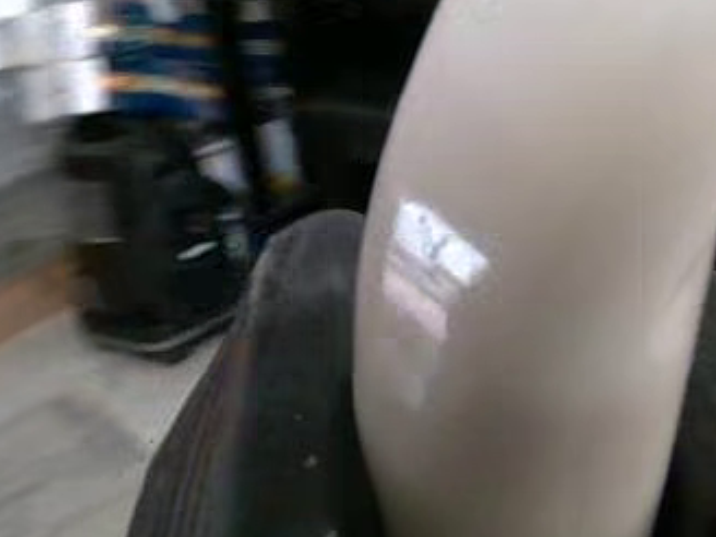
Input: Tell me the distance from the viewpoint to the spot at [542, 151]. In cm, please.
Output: 7.5 centimeters
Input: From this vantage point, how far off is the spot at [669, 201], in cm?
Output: 7.4 centimeters
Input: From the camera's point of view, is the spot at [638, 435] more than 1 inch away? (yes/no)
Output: yes
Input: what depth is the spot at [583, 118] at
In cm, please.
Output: 7.3 centimeters
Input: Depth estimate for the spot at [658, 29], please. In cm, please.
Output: 6.9 centimeters
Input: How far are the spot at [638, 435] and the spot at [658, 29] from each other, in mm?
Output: 32 millimeters
